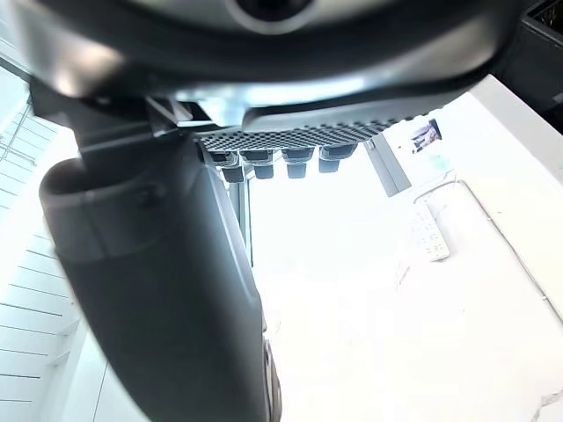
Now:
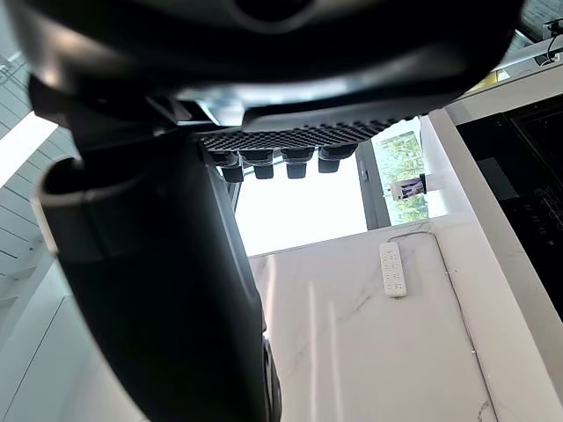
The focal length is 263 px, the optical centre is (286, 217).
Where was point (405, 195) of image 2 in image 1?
[418, 148]
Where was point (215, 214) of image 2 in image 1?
on the gripper
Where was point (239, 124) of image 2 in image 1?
on the gripper
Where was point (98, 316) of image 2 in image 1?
on the gripper
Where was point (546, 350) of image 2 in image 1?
out of view
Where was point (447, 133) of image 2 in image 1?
hidden
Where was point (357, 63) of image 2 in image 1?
on the gripper
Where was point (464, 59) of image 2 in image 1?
on the gripper
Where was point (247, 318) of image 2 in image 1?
on the gripper
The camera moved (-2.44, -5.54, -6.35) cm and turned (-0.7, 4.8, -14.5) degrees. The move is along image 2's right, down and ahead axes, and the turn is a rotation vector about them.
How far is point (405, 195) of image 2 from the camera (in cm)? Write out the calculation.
Same point in image 1: (418, 148)
Lens distortion: small
Without the rotation = (418, 148) rotated by (0.7, -4.8, 14.5) degrees = (405, 179)
Disparity in y = 179 − 195 = -16 px
Pixels from centre = 179 − 217 = -38 px
Depth = (focal length × move down − pixels from centre × move ahead) ÷ disparity = (263 × (-5.54) − (-38) × (-6.35)) ÷ (-16) = (-1457.02 − 241.3) ÷ (-16) = -1698.32 ÷ (-16) = 106.1 cm
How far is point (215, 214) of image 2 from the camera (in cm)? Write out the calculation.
Same point in image 1: it moves with the camera, so can't triangulate
Depth ≈ 5.9 cm
